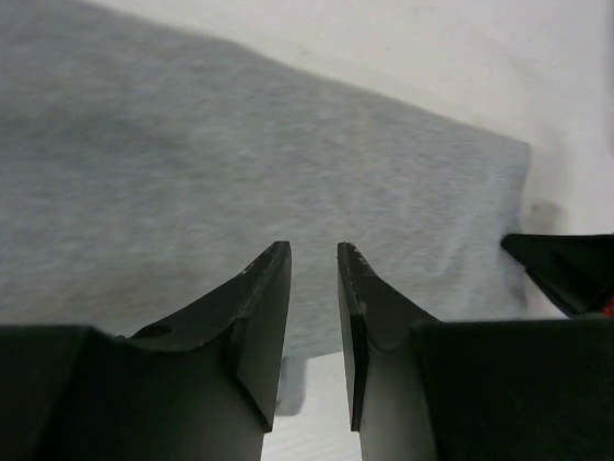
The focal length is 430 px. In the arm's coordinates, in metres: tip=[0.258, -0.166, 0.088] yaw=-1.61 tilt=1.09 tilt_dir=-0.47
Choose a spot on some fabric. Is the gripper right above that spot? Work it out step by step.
Fabric: at (154, 152)
Spot straight below the gripper: (215, 244)
Offset right in the image ≈ -0.031 m
Offset up in the image ≈ 0.043 m
Image right, in the arm's axes = (cos(yaw), sin(yaw)) = (cos(-1.61), sin(-1.61)) = (-0.039, -0.999)
Image up, in the arm's axes = (-sin(yaw), cos(yaw)) = (0.999, -0.039)
Move = offset right × image right + offset up × image up = -0.031 × (-0.039, -0.999) + 0.043 × (0.999, -0.039) = (0.044, 0.029) m
New position = tip + move = (0.258, -0.166) + (0.044, 0.029) = (0.302, -0.137) m
Length of the move = √(0.044² + 0.029²) = 0.053 m
Lined up (within 0.02 m)? 0.053 ≥ 0.02, so no
